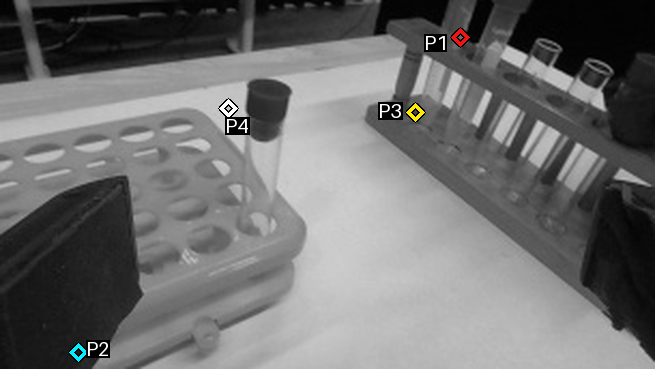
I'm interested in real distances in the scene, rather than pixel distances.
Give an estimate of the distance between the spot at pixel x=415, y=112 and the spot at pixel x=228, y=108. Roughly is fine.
15 centimeters
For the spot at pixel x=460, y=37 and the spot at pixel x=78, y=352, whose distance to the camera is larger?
the spot at pixel x=460, y=37
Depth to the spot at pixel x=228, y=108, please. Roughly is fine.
37 centimeters
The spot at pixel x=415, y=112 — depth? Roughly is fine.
38 centimeters
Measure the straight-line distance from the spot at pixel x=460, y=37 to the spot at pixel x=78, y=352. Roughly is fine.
30 centimeters
